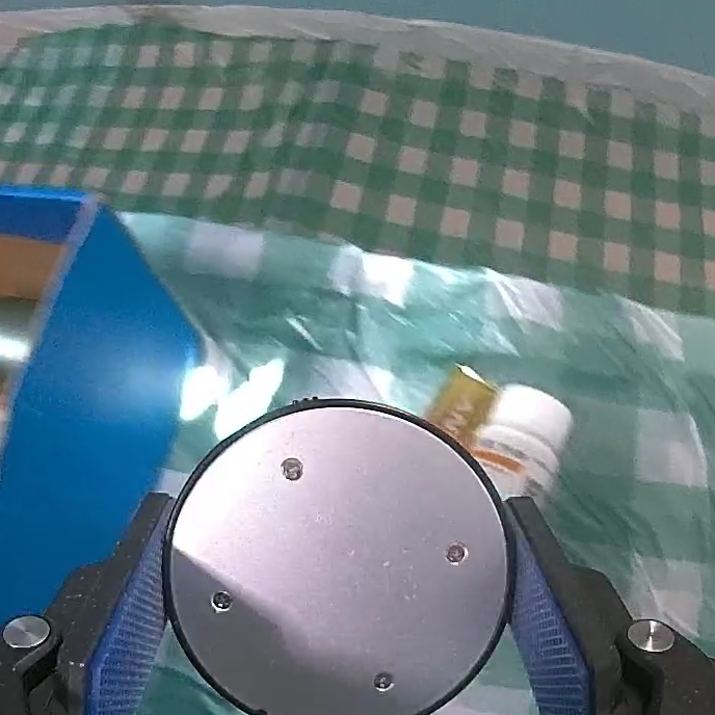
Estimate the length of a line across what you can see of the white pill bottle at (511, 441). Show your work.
Physical size: about 3.0 cm
Endpoints: (478, 430), (559, 457)
Size in the image = sqrt((559 - 478)^2 + (457 - 430)^2) = 85 px
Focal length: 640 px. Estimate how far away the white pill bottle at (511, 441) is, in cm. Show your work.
Distance from the camera = focal length * physical size / size in the image = 640 * 3.0 / 85 = 22.6 cm
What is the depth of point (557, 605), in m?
0.085
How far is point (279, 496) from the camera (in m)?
0.108
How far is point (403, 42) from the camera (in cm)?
73.4
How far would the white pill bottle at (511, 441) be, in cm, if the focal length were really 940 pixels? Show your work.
Distance from the camera = focal length * physical size / size in the image = 940 * 3.0 / 85 = 33.2 cm
